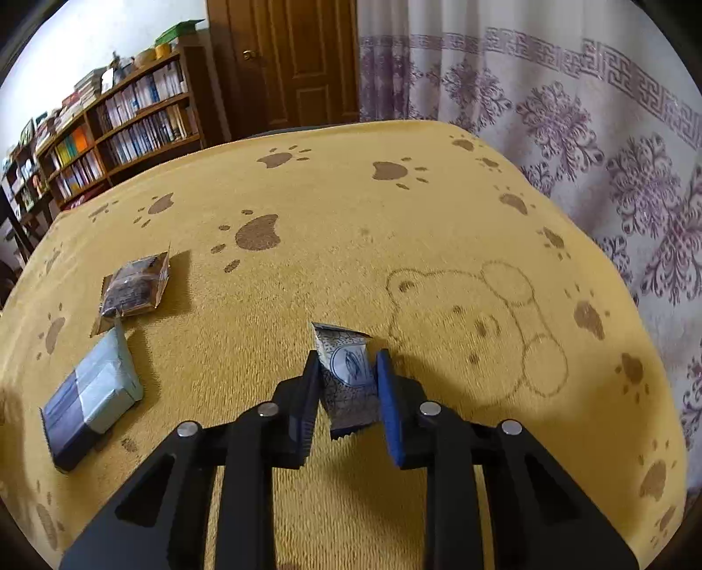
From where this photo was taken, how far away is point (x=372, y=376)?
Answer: About 110 mm.
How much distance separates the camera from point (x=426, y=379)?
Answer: About 120 mm.
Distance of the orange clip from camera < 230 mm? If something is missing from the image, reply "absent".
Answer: absent
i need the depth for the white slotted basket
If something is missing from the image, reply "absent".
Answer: absent
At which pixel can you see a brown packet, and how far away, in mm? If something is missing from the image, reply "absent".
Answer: (x=134, y=290), 145 mm
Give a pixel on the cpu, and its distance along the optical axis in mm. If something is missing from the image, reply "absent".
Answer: absent
